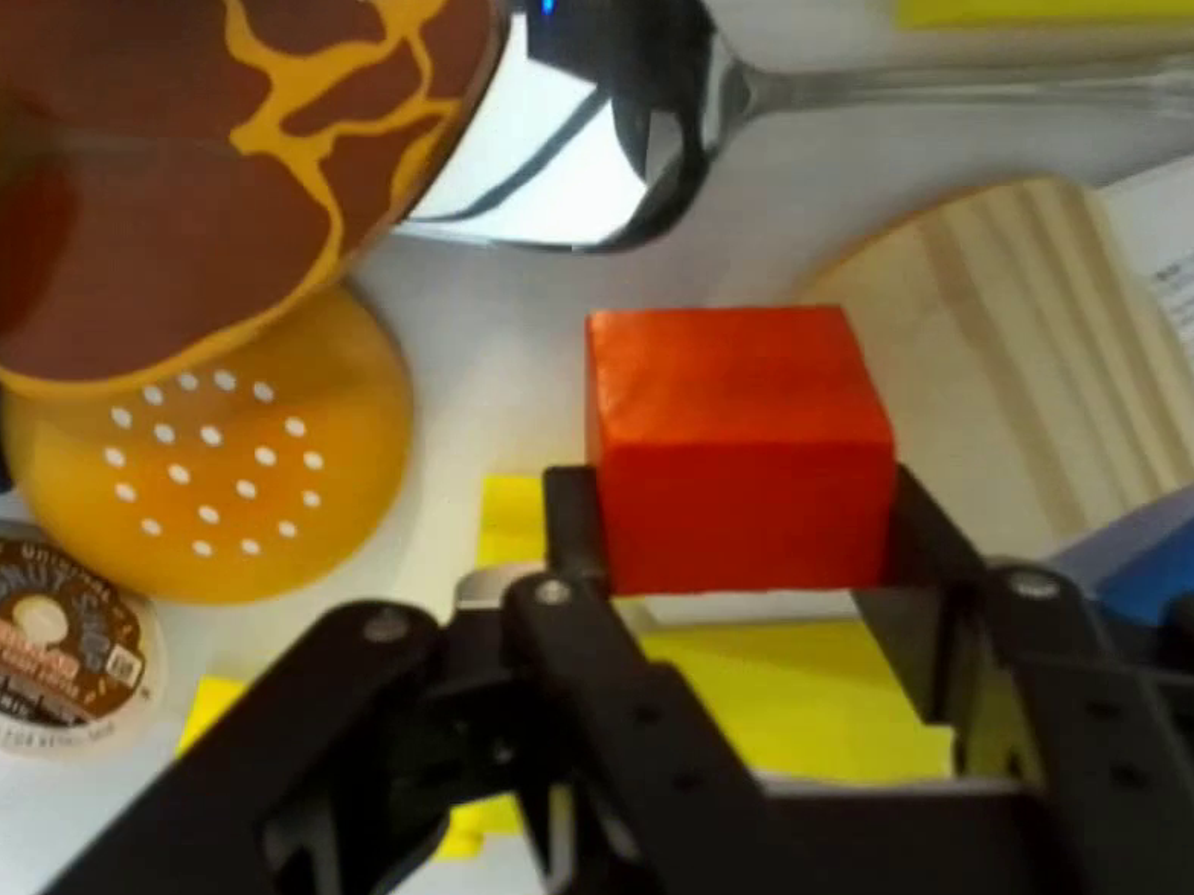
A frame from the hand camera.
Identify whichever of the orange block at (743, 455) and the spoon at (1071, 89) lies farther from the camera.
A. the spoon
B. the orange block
A
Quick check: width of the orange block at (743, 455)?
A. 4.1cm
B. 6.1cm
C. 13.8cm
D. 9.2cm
A
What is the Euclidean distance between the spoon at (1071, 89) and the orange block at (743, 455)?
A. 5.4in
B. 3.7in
B
